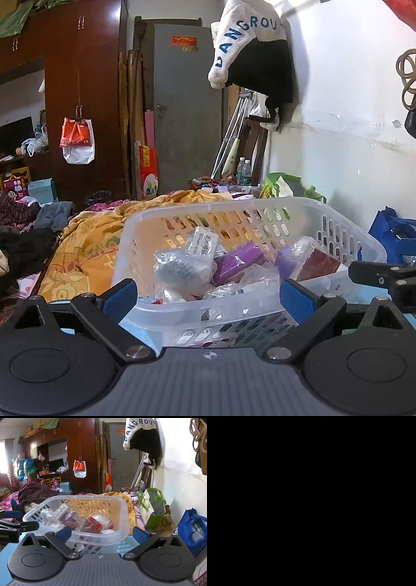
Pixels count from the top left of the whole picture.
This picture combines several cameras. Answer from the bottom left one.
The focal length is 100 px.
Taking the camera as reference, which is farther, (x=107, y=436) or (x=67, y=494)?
(x=107, y=436)

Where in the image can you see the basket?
[120,516]

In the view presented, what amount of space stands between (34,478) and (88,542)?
3.15 metres

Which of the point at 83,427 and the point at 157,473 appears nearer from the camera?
the point at 157,473

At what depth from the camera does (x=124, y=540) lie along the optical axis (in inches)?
11.55

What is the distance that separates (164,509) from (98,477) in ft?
6.41

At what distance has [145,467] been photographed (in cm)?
145.0

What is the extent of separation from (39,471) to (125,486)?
8.968 feet

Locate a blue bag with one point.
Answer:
[186,531]

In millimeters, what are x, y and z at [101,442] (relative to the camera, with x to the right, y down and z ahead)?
(-40, -1666, 2213)

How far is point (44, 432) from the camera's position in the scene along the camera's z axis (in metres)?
1.87

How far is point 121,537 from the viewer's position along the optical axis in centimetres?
15.6

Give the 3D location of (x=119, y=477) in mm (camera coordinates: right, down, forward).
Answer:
(463, -706, 2536)

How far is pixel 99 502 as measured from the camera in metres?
0.32

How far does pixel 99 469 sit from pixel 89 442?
0.78m

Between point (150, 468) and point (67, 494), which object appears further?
point (67, 494)

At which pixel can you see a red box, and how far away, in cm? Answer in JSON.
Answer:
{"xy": [94, 525], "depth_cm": 20.4}

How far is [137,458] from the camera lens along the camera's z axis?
7.367 feet

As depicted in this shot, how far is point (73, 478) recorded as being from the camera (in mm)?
2415

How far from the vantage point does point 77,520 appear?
254mm
